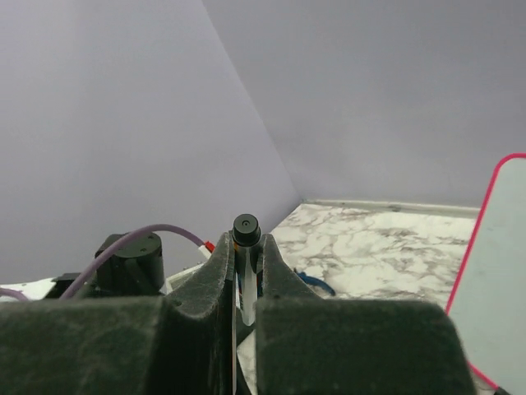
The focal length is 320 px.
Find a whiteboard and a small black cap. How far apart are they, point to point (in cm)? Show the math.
Whiteboard: at (486, 304), depth ≈ 40.3 cm
Small black cap: at (245, 232), depth ≈ 11.4 cm
Offset in the image plane ≈ 31.2 cm
Depth offset = 40.3 - 11.4 = 28.9 cm
Straight-line distance = √(offset in the image plane² + depth offset²) = √(31.2² + 28.9²) = 42.5 cm
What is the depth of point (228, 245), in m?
0.120
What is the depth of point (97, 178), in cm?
74.5
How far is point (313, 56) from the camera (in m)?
0.758
